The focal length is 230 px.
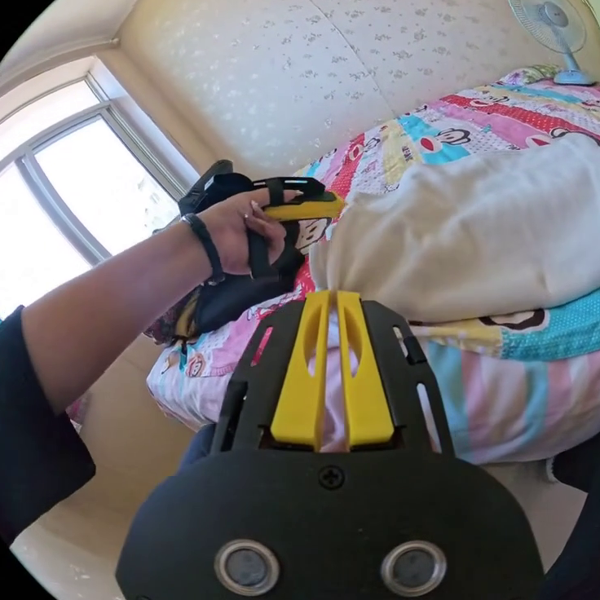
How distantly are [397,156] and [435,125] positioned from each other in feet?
1.10

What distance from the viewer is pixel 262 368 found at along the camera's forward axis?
8.0cm

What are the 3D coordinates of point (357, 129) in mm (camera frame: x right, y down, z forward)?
(347, -1141, 1251)

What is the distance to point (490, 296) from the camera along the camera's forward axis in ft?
0.49

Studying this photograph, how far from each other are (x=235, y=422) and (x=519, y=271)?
0.762ft

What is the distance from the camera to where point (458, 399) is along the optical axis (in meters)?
0.14

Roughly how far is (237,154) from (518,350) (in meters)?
2.00

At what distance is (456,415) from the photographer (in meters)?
0.14

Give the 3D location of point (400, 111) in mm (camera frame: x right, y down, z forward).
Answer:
(595, -1212, 1074)

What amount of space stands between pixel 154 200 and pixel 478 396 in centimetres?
193.3

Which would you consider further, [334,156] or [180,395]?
[334,156]

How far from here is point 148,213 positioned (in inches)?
54.51

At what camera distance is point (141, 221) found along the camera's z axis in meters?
1.34

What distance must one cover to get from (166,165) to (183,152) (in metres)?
0.16

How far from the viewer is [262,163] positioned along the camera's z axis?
1599 millimetres

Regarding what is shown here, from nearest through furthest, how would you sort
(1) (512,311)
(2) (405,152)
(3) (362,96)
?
(1) (512,311) < (2) (405,152) < (3) (362,96)

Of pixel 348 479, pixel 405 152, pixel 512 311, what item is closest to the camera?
pixel 348 479

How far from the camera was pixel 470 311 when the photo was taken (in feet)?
0.52

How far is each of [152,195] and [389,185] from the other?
5.490 feet

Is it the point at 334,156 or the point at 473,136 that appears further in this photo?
the point at 334,156

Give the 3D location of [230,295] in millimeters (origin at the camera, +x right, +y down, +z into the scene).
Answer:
(-154, -10, 499)

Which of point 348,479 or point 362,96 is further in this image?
point 362,96

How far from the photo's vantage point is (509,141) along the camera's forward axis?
0.996 ft
